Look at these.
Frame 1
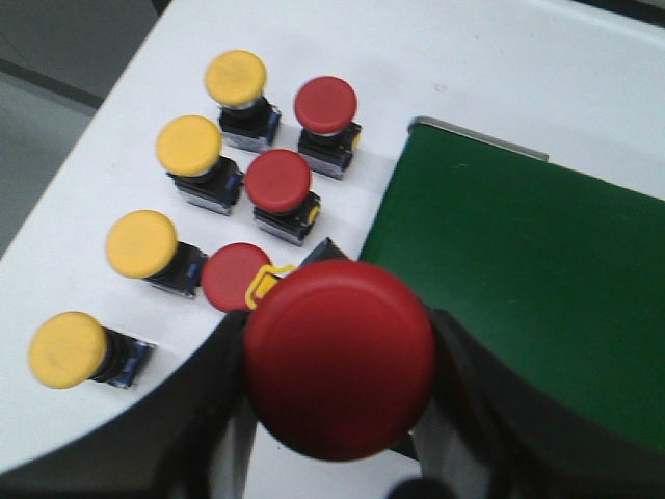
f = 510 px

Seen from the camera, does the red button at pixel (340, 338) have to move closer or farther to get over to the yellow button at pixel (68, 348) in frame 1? farther
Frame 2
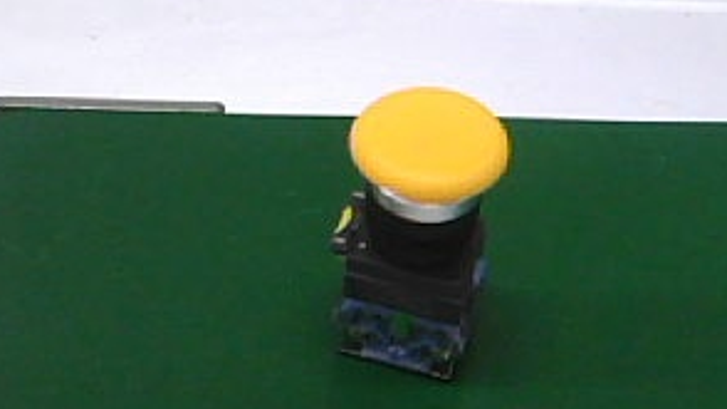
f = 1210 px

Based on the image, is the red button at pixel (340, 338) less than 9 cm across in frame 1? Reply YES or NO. YES
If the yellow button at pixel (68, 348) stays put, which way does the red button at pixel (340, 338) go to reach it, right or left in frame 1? left
